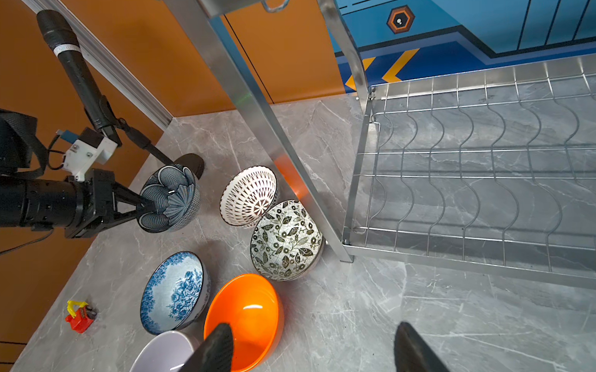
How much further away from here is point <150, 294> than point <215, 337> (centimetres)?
about 35.2 cm
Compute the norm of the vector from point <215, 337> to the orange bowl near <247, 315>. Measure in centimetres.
about 32.0 cm
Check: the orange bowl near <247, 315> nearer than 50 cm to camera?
yes
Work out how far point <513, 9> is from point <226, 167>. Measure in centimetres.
about 59.2 cm
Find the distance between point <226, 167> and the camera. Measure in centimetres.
about 60.9 cm
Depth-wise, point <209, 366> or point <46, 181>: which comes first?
point <209, 366>
